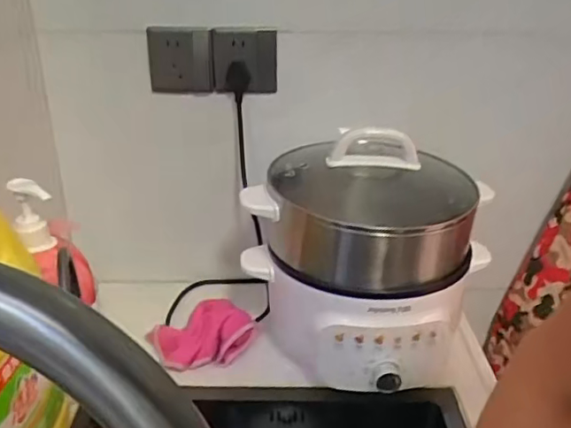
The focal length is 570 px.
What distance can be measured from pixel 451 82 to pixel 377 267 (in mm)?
517

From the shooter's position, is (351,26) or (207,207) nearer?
(351,26)

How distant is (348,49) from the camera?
2.752 ft

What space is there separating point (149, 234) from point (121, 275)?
5.84 inches

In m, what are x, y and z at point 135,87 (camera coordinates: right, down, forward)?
(-0.210, -0.177, 0.793)

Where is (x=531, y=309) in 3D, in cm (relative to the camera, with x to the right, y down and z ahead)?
(37.6, 14.7, 87.1)

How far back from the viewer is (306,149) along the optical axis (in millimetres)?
778

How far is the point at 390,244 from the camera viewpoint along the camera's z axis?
605mm

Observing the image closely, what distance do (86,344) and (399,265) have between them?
18.34 inches

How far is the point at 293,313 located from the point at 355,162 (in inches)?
7.87

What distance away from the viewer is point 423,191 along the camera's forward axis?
781 millimetres

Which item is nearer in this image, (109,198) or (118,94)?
(118,94)

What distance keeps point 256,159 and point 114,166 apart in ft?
0.752

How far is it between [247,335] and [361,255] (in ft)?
0.716

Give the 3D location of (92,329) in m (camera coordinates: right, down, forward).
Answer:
(-0.067, 0.040, 0.197)

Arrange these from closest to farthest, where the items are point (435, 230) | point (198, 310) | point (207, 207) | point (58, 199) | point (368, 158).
point (435, 230) < point (368, 158) < point (198, 310) < point (58, 199) < point (207, 207)

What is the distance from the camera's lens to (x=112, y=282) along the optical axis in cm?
90.6

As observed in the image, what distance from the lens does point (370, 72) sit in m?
0.915

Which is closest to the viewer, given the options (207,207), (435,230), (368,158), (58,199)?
(435,230)

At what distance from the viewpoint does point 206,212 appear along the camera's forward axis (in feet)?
3.405

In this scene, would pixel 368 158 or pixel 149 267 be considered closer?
pixel 368 158

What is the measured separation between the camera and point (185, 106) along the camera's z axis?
0.811 metres

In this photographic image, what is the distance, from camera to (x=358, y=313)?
0.636 m
